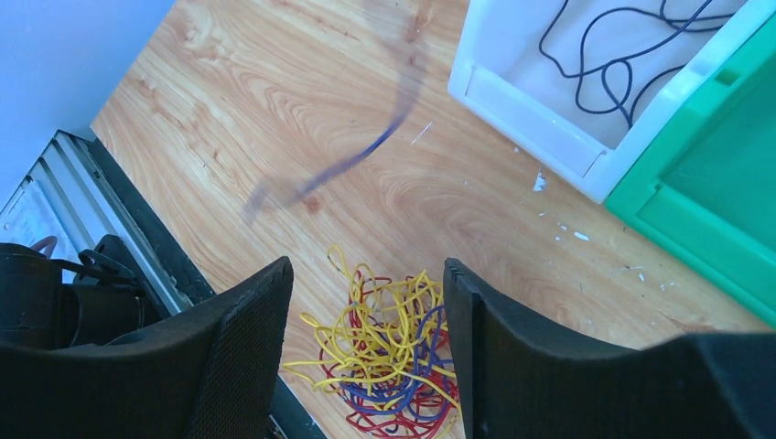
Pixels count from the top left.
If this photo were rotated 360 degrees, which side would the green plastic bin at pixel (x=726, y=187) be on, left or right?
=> right
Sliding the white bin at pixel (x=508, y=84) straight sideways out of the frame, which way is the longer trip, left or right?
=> left
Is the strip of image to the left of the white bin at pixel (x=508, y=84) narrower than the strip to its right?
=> no
